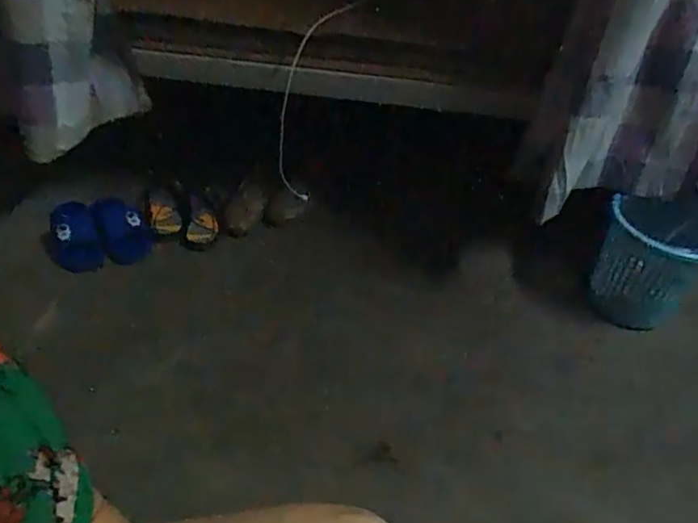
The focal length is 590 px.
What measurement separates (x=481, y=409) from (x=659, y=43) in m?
0.682

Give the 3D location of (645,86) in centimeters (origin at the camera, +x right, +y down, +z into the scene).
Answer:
(52.1, -30.7, 103.4)

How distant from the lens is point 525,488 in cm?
95.9

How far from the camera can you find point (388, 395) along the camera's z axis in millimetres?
1067

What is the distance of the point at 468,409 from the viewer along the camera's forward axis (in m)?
1.034

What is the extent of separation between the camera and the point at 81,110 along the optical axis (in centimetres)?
115.8

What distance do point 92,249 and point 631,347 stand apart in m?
1.154

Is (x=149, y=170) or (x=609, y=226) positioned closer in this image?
(x=609, y=226)

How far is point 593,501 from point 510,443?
15.1 centimetres

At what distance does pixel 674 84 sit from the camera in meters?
1.021

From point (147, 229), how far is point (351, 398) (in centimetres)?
63.4

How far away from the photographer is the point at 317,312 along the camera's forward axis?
1166 millimetres

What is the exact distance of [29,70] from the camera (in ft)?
3.671

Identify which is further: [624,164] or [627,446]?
[624,164]

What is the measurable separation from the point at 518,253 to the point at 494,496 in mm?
473

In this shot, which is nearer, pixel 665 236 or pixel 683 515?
pixel 683 515

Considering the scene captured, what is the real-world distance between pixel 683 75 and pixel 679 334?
0.524 meters

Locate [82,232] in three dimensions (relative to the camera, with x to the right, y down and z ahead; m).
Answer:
(-0.592, -0.065, 1.299)

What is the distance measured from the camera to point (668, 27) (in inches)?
36.92

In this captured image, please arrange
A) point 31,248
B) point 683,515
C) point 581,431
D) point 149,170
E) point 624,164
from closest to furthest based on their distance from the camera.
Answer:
point 683,515 → point 581,431 → point 624,164 → point 31,248 → point 149,170

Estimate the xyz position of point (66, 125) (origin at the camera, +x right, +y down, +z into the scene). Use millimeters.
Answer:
(-559, -269, 1157)

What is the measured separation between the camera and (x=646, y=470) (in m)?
0.938

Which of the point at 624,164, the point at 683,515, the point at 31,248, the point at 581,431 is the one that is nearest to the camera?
the point at 683,515
